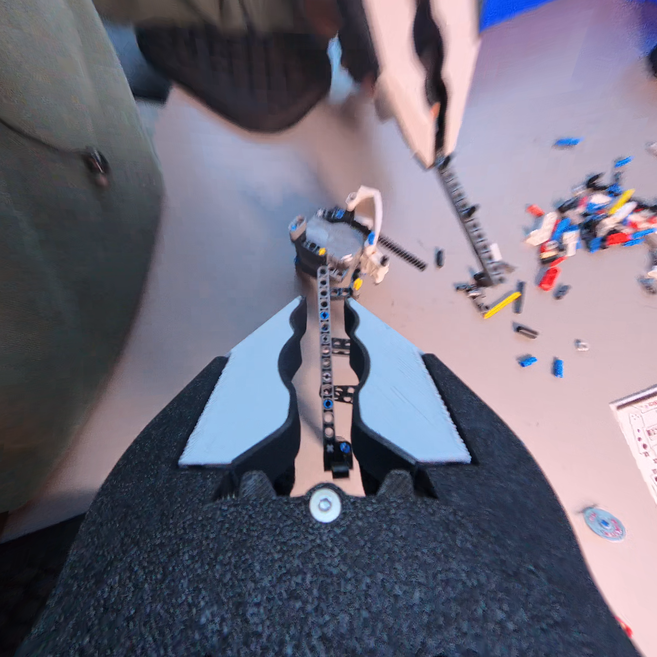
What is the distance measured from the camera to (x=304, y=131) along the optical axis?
0.27 metres

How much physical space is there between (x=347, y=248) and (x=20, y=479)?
0.878ft

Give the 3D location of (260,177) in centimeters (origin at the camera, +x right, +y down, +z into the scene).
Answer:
(-6.3, -14.2, 25.8)

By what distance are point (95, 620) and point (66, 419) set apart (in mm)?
223

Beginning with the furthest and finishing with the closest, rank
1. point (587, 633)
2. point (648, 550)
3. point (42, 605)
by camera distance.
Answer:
point (648, 550) → point (42, 605) → point (587, 633)

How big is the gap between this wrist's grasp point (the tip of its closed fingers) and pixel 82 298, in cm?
17.3

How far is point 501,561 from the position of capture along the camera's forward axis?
45 mm

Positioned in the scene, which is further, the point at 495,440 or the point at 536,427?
the point at 536,427

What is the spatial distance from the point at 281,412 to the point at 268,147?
27.6 cm

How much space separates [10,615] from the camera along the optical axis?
0.17 meters

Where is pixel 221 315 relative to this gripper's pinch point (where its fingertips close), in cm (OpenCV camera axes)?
(-9.1, 0.4, 8.1)

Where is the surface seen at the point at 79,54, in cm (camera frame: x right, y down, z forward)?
(-15.4, -17.0, 17.0)

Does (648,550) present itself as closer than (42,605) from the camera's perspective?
No

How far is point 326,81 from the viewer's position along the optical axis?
0.27 meters

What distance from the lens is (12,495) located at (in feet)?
0.58

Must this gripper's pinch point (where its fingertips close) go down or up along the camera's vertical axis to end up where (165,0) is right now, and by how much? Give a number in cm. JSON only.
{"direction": "up", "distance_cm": 26.5}

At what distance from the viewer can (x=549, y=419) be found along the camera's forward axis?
0.780ft

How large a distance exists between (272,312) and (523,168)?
0.29 meters

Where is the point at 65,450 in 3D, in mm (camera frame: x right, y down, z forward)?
(-195, 90, 204)

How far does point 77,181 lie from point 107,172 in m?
0.03

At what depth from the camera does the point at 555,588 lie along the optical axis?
44 mm

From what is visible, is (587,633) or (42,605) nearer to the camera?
(587,633)

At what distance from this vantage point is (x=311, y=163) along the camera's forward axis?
0.27 metres

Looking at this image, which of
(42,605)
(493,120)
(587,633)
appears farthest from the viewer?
(493,120)

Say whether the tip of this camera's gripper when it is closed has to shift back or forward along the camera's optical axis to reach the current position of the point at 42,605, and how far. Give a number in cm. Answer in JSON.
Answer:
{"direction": "forward", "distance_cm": 1.9}

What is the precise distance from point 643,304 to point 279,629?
1.272 feet

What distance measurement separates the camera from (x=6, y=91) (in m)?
0.14
